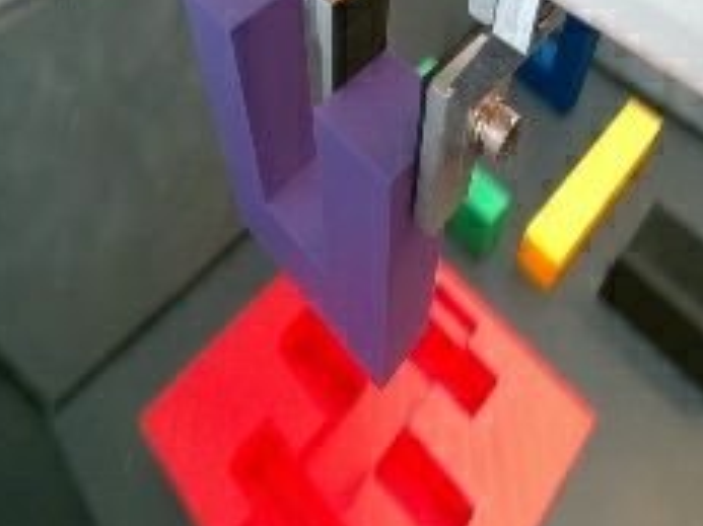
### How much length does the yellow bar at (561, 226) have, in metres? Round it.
~0.20 metres

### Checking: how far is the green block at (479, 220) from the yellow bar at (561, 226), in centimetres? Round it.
~8 centimetres

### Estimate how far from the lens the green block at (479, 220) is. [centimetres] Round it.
~44 centimetres

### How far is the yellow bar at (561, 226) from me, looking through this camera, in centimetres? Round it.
~44 centimetres

